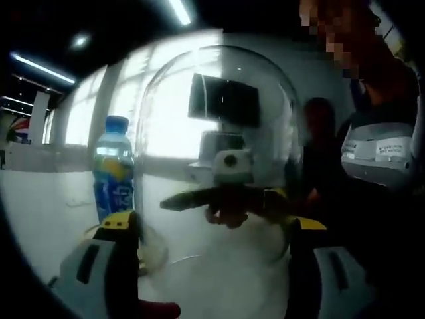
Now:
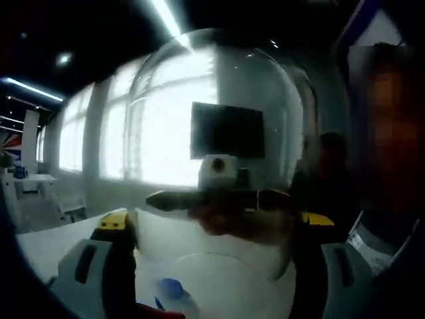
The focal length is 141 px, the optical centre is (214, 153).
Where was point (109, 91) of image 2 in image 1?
[121, 72]
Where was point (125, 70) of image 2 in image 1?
[137, 53]
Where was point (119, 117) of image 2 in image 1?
[129, 97]
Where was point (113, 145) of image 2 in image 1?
hidden
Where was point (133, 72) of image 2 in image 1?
[145, 55]
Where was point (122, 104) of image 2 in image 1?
[132, 84]
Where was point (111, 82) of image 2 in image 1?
[123, 64]
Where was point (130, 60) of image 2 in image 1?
[143, 44]
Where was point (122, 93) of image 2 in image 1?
[133, 74]
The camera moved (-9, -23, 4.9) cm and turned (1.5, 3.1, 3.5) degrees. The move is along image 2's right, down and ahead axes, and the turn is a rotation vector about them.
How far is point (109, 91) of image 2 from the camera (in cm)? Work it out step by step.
Same point in image 1: (121, 72)
Lens distortion: too large to triangulate
Depth by eye ≈ 166.6 cm
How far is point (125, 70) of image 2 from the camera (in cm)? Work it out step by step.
Same point in image 1: (137, 53)
Lens distortion: too large to triangulate
Depth by eye ≈ 165.8 cm
